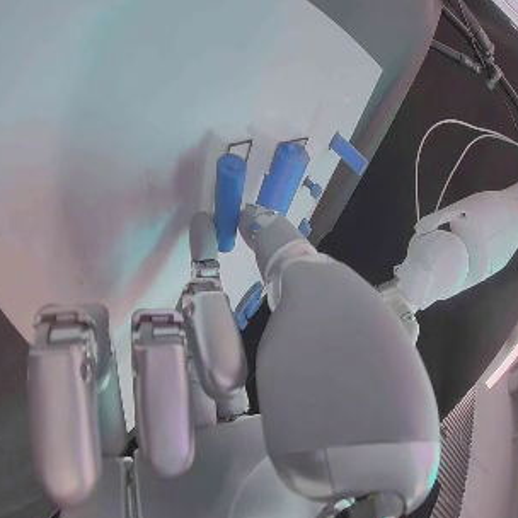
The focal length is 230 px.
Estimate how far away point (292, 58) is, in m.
0.106
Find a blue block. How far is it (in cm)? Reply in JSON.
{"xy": [345, 149], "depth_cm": 20.6}
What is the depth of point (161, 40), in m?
0.056
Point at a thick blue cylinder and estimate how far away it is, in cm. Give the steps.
Pixel: (290, 161)
Endpoints: (269, 170), (301, 183)
Size in pixels = √((301 - 269)² + (183 - 170)²) = 35 px
Real size ≈ 2.1 cm
Depth = focal length × real size / size in pixels = 230 × 2.1 / 35 = 13.8 cm
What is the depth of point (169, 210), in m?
0.115
